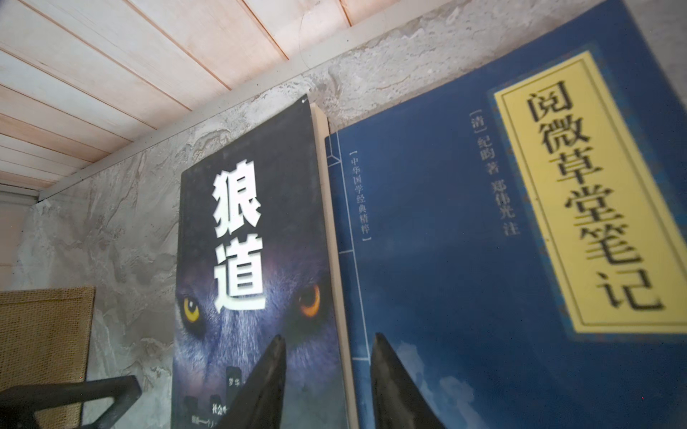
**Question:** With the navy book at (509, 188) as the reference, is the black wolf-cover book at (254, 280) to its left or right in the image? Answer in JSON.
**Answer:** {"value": "left"}

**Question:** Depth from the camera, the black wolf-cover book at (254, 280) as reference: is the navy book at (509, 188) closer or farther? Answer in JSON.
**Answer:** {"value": "closer"}

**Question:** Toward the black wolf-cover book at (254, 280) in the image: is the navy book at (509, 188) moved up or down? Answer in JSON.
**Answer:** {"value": "down"}

